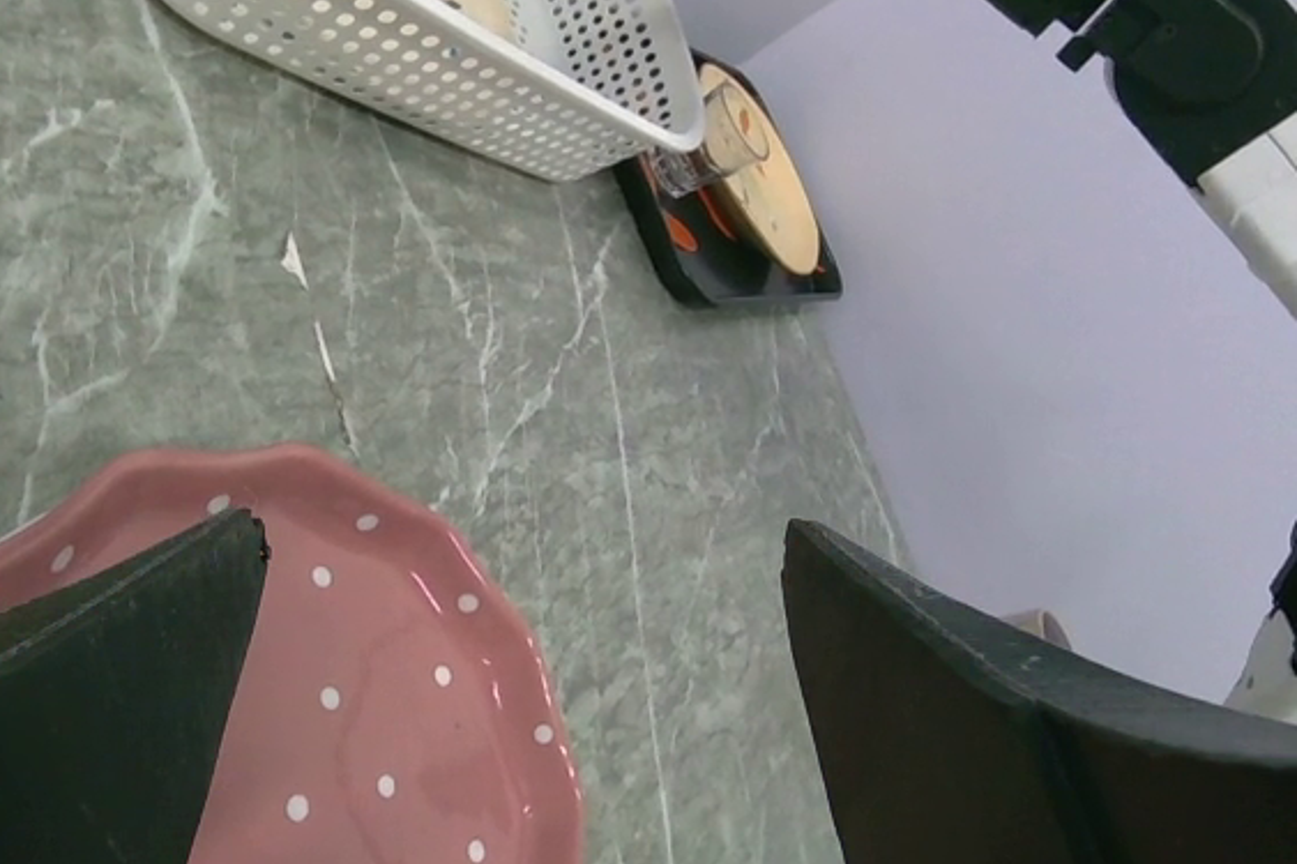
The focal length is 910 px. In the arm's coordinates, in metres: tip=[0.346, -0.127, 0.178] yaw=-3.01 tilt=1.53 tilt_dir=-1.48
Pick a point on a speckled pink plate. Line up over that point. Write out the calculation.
Speckled pink plate: pixel (388, 830)
Going straight down, the gripper lands at: (87, 737)
Error right in the image ≈ 0.068 m
Error up in the image ≈ -0.018 m
Image right, in the arm's axes = (cos(yaw), sin(yaw)) = (cos(-3.01), sin(-3.01)) = (-0.991, -0.131)
Image up, in the arm's axes = (-sin(yaw), cos(yaw)) = (0.131, -0.991)
Move = error right · image right + error up · image up = 0.068 · (-0.991, -0.131) + (-0.018) · (0.131, -0.991) = (-0.070, 0.009) m
Target = tip + move = (0.346, -0.127) + (-0.070, 0.009) = (0.276, -0.118) m
Distance to move = √((-0.070)² + 0.009²) = 0.071 m
Lined up before moving (within 0.02 m)? 0.071 ≥ 0.02, so no
